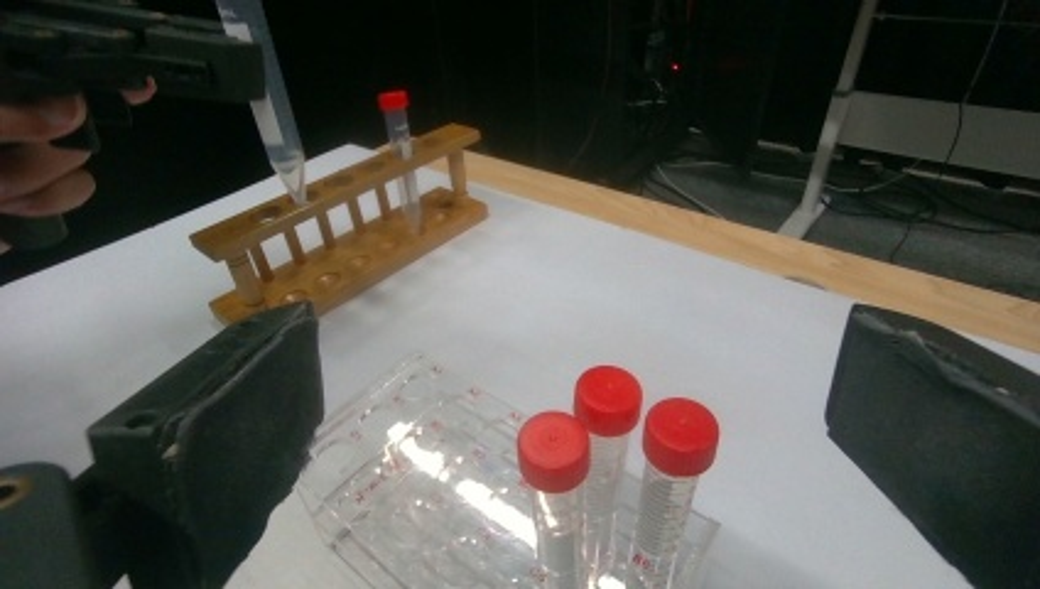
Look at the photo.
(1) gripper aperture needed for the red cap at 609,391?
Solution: about 0.8 in
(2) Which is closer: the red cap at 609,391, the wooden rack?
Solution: the red cap
